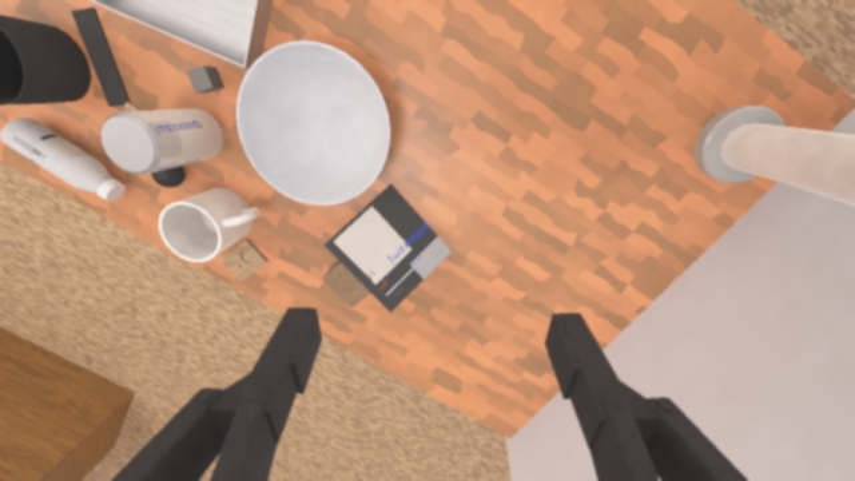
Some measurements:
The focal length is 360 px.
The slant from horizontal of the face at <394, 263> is 29°.
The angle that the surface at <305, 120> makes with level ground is 0°.
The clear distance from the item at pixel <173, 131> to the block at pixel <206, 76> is 2.4 centimetres.
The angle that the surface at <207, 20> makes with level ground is 0°.
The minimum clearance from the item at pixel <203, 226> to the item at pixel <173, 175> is 2.6 centimetres.
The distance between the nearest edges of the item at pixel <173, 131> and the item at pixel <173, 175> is 1.8 centimetres.
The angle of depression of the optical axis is 68°.
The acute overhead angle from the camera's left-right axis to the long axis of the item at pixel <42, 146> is 37°.
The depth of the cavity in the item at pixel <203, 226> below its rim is 7.6 centimetres.
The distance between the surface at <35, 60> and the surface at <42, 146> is 12.2 centimetres.
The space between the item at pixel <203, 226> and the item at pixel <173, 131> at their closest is 4.3 centimetres.
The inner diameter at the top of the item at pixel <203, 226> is 7.6 centimetres.
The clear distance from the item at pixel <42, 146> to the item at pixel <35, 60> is 3.4 centimetres.
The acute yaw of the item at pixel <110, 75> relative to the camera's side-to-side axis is 84°.
